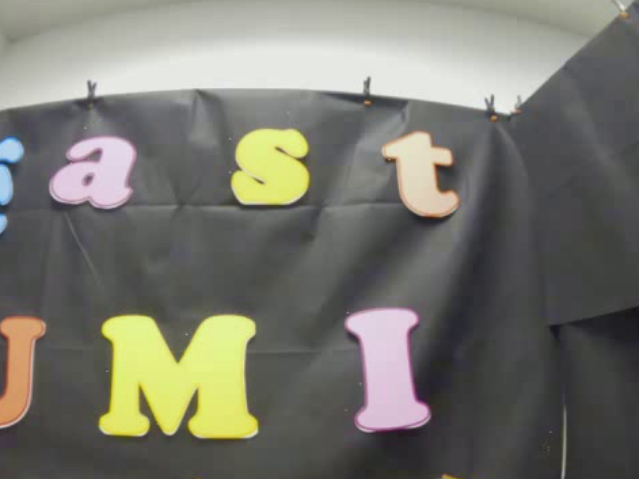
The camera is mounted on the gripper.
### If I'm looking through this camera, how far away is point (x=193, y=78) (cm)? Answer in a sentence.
The estimated depth of point (x=193, y=78) from the camera is 135.6 centimetres.

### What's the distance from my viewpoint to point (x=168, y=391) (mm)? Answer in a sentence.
From the viewpoint of this photo, point (x=168, y=391) is 850 millimetres away.

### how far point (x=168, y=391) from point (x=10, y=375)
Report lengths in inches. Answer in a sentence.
Measured point to point, point (x=168, y=391) and point (x=10, y=375) are 16.0 inches apart.

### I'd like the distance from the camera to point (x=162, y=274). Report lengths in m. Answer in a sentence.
Along the camera's viewing axis, point (x=162, y=274) is 0.979 metres out.

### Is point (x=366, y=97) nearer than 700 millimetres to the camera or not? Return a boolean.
false

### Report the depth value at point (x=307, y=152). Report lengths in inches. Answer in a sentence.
Point (x=307, y=152) appears at a camera distance of 45.9 inches.

